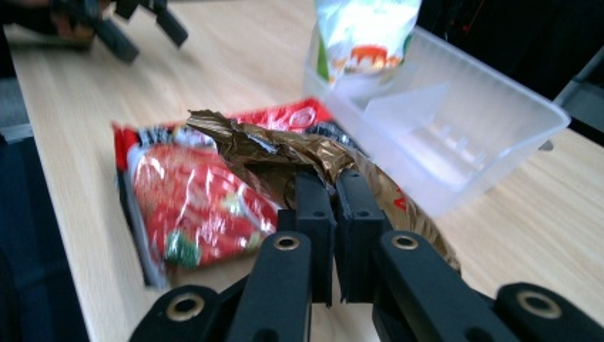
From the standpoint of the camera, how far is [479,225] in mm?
284

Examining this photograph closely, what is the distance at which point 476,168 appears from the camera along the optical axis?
1.130 ft

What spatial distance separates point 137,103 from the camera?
328 millimetres

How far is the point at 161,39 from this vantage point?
0.43 meters

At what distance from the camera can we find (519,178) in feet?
1.13

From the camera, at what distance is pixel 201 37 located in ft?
1.50

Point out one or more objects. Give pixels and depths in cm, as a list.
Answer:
- red packet [193,198]: 20.7 cm
- foil packet [285,150]: 11.3 cm

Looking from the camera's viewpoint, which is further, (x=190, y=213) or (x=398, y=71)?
(x=398, y=71)

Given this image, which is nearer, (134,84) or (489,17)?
(134,84)

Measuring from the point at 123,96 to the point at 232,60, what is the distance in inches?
5.99

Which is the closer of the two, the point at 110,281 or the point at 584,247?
the point at 110,281

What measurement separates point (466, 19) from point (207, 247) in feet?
6.96

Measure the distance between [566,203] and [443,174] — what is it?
0.450ft

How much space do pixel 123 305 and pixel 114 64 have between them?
0.30 m

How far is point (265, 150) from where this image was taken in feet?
0.38

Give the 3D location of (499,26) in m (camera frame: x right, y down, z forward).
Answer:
(1.026, -0.750, 1.593)

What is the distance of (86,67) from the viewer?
356 mm

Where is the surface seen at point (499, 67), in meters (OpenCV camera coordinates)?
(1.023, -0.534, 1.590)
